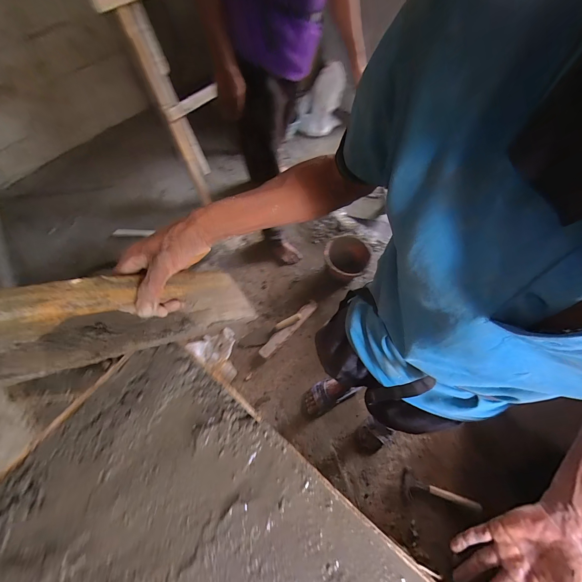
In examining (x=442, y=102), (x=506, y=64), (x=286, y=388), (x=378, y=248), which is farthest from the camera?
(x=378, y=248)

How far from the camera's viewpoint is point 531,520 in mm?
392

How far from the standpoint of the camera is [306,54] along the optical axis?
0.984 metres

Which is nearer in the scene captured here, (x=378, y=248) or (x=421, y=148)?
(x=421, y=148)

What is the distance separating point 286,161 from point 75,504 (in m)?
2.152

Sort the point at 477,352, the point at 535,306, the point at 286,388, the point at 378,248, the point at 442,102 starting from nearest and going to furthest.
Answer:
the point at 442,102 → the point at 535,306 → the point at 477,352 → the point at 286,388 → the point at 378,248

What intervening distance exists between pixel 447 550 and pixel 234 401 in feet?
3.776

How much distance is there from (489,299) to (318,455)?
120.3 centimetres

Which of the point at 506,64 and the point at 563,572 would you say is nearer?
the point at 506,64

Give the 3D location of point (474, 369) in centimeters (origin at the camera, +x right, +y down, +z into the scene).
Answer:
(19.2, 8.2, 30.1)

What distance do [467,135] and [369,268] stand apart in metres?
1.367

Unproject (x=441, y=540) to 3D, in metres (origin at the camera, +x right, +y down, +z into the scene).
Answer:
(0.555, 0.922, 1.066)

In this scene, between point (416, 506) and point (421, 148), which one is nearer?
point (421, 148)

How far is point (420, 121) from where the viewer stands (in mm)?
187

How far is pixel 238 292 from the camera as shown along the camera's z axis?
54.9 centimetres

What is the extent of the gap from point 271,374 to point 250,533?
0.945m

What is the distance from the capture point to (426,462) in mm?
1209

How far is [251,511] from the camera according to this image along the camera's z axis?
0.418 meters

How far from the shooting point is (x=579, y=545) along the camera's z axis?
0.361 m

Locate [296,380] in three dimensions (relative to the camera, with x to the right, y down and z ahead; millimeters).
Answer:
(23, 422, 1354)

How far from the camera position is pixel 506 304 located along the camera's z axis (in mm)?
214

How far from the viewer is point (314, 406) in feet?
4.154

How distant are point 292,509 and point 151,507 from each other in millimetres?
206
